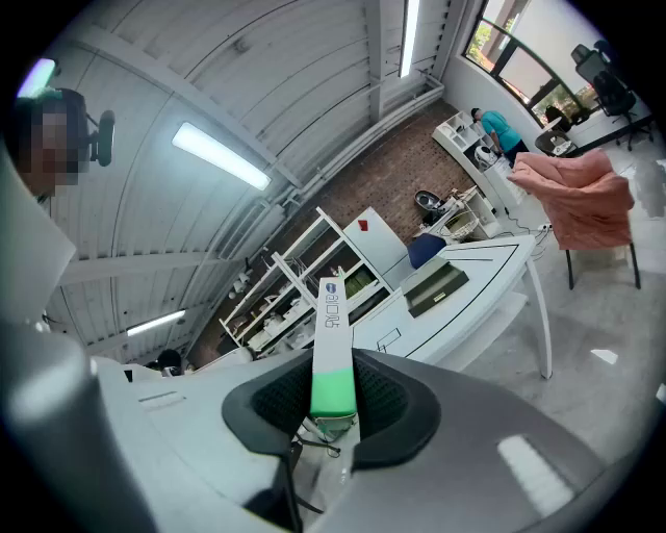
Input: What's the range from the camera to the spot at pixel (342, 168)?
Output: 2.58 m
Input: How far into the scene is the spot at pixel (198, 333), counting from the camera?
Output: 3.82 m
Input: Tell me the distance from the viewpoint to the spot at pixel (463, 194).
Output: 1.89 m
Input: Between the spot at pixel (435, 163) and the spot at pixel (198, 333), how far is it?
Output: 7.44 m
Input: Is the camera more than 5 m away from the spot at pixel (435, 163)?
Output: no
